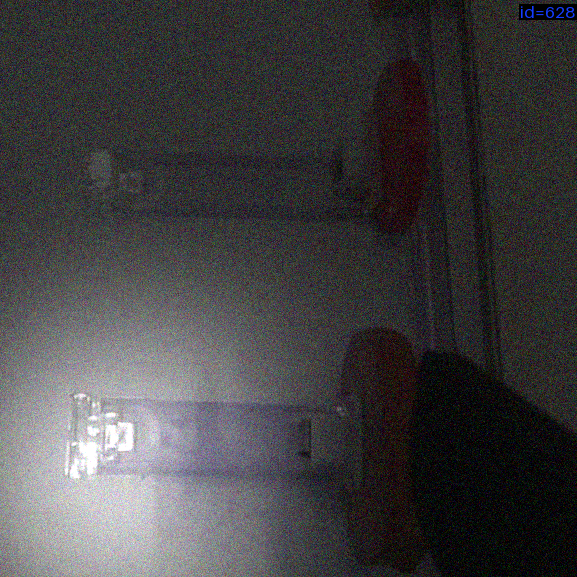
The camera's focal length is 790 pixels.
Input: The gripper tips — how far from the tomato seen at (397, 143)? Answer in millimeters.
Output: 255 millimetres.
